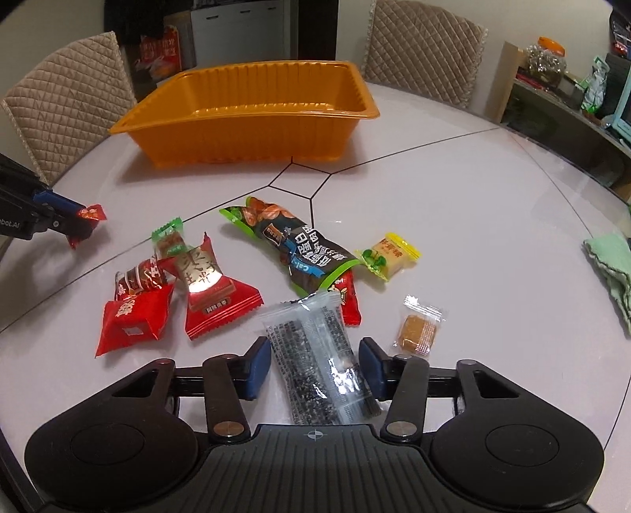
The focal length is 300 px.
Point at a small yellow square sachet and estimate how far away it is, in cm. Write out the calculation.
Location: (389, 254)
Edges: (380, 241), (398, 271)
Size in pixels = sqrt((398 - 380)^2 + (271 - 241)^2) = 35 px
Real size: about 2.6 cm
Depth = focal length * real size / size in pixels = 300 * 2.6 / 35 = 22.3 cm
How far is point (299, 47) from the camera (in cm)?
247.2
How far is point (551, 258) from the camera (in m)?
0.226
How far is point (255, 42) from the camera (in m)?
2.055
